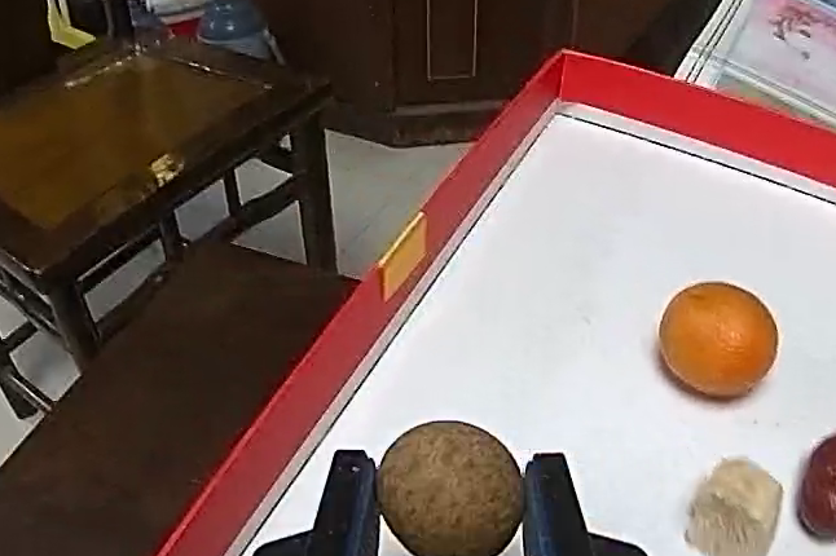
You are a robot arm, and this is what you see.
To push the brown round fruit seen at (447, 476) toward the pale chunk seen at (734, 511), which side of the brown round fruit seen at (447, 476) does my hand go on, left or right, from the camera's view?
Left.
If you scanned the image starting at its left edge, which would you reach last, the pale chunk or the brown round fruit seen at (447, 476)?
The pale chunk.
